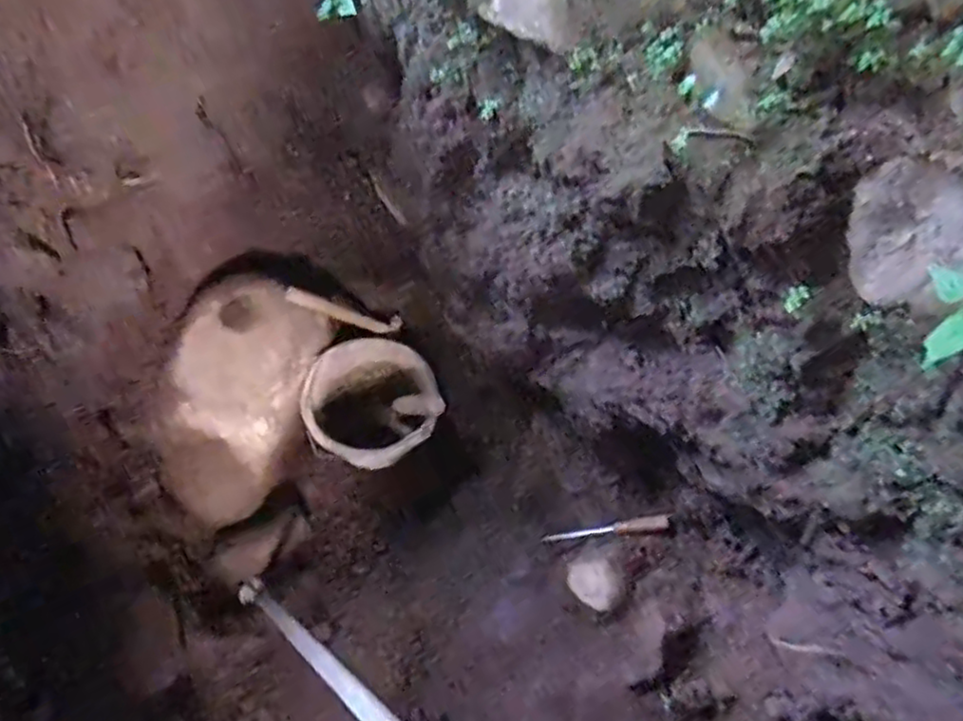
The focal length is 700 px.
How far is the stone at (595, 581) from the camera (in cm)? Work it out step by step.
Opposite edges: (567, 584), (624, 584)
Actual size ≈ 9.3 cm
Apparent size = 624 - 567 = 57 px
Distance = focal length * actual size / apparent size = 700 * 9.3 / 57 = 114.2 cm
